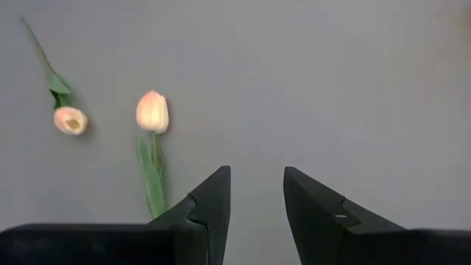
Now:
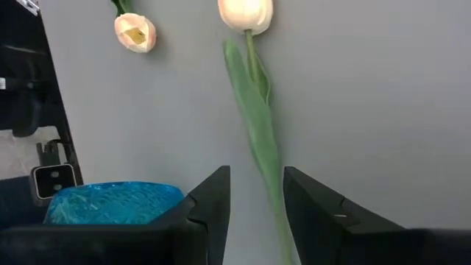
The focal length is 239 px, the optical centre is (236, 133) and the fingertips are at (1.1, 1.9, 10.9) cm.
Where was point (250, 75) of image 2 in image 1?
[151, 159]
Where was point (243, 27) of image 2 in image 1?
[149, 129]
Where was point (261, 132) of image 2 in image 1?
[154, 193]
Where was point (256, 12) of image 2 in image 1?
[158, 121]
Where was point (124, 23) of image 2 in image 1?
[65, 115]
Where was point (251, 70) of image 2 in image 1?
[152, 155]
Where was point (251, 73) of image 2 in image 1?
[152, 157]
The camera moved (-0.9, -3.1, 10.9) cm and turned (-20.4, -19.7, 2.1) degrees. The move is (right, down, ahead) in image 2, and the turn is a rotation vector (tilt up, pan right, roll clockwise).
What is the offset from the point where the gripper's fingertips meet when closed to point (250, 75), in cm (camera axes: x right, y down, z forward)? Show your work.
Same point in image 1: (151, 159)
Lens distortion: small
Corrected for the turn = (151, 159) rotated by (20.4, 19.7, -2.1) degrees = (236, 74)
Disparity in x = 236 - 250 = -14 px
Pixels from centre = 236 - 236 = 0 px
Depth = (focal length × move right - pixels from centre × move ahead) / disparity = (239 × (-0.9) - 0 × 10.9) / (-14) = (-215.1 - 0) / (-14) = -215.1 / (-14) = 15.4 cm
Right of the camera = (x - centre x) × depth / focal length = (250 - 236) × 15.4 / 239 = 0.9 cm
Down from the camera = (y - centre y) × depth / focal length = (75 - 133) × 15.4 / 239 = -3.7 cm
Offset = (right, down, depth) - fingertips = (0.9, -3.7, 15.4) - (1.1, 1.9, 10.9) = (-0.2, -5.6, 4.5) cm
If I closed now, would that point be between the fingertips? no
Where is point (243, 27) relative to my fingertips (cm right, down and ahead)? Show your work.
Same point in image 1: (149, 129)
Lens distortion: small, but there's too little parallax to triangulate reliably
Depth by eye ≈ 14.7 cm
Right of the camera = (x - centre x) × depth / focal length = (243 - 236) × 14.7 / 239 = 0.4 cm
Down from the camera = (y - centre y) × depth / focal length = (27 - 133) × 14.7 / 239 = -6.5 cm
Offset = (right, down, depth) - fingertips = (0.4, -6.5, 14.7) - (1.1, 1.9, 10.9) = (-0.7, -8.4, 3.8) cm
If I closed now, would that point be between the fingertips? no
